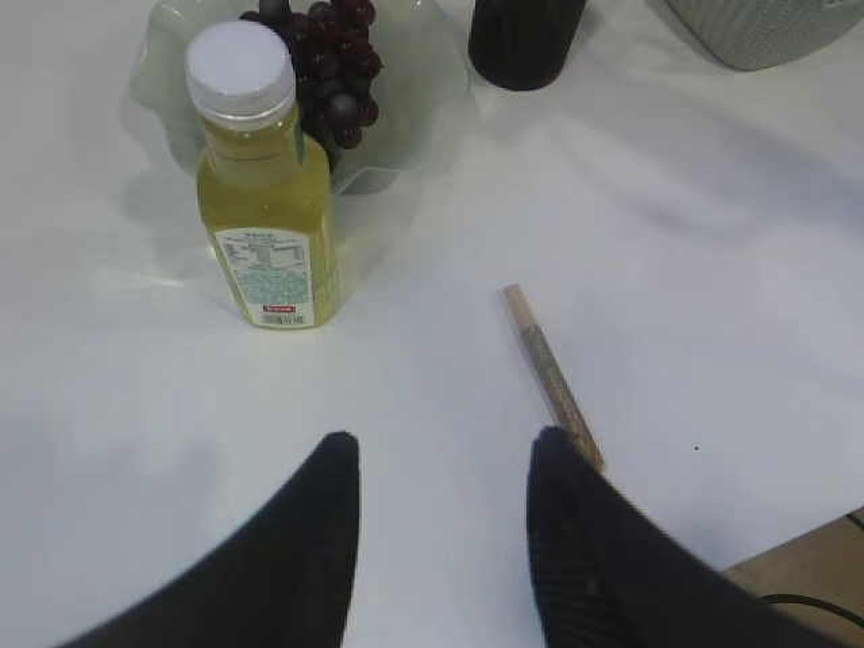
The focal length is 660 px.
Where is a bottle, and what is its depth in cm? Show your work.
Position in the image: (265, 205)
Endpoints: (197, 181), (328, 168)
Apparent size = √((328 - 197)² + (181 - 168)²) = 132 px
True size ≈ 6.0 cm
Depth = focal length · true size / apparent size = 660 · 6.0 / 132 = 30.0 cm
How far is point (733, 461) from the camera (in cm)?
41.6
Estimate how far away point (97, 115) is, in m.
0.478
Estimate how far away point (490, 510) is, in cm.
38.9
